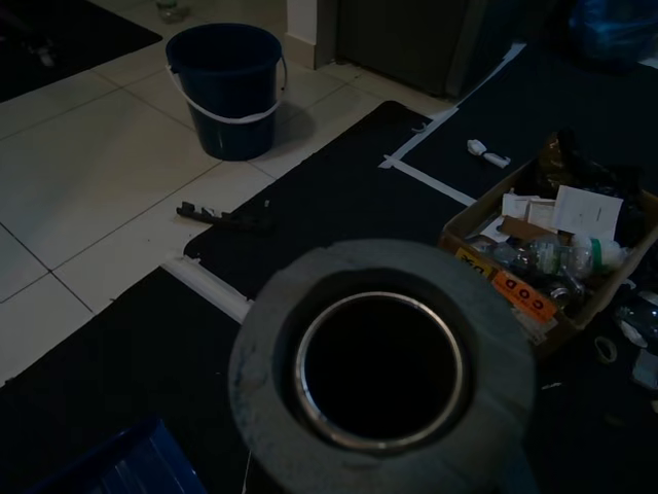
Prompt: How far apart are the spot at pixel (209, 148) and the spot at pixel (466, 18) in real space, point to point? Roughly is fine. Answer in a sentence.
Response: That's roughly 89 cm.

Prompt: Taking the spot at pixel (481, 189) as the reference, how far behind it is the spot at pixel (393, 107) in depth? Roughly is fine. Tell me briefly.
Response: Roughly 27 cm farther from the camera.

Prompt: What's the camera's distance to the spot at pixel (568, 338)? Roughly is fine. Tell me briefly.
Response: Roughly 75 cm.

Prompt: For this image, determine the depth of the spot at pixel (466, 18). Roughly is fine. Answer in a sentence.
Response: I'd say 129 cm.

